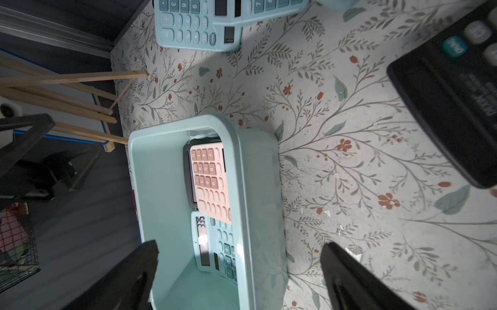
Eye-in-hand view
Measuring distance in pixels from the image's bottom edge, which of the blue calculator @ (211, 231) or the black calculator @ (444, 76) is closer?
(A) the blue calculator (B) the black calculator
A
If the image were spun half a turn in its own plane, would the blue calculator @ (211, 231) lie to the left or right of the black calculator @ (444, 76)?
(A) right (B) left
A
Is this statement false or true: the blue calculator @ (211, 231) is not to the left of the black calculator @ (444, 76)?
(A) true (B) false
B
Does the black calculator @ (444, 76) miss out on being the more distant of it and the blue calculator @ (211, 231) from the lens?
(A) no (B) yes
B
